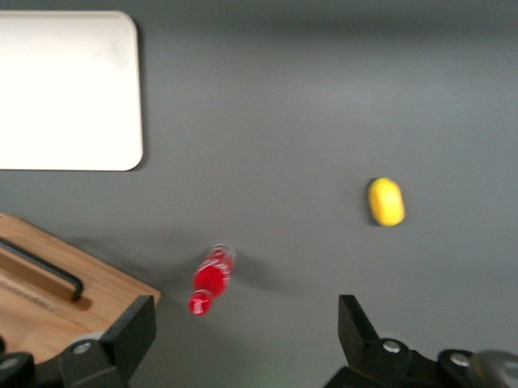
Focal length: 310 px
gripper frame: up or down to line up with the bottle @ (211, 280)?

down

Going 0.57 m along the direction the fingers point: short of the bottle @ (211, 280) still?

no

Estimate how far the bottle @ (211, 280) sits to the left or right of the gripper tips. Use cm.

left by 7 cm

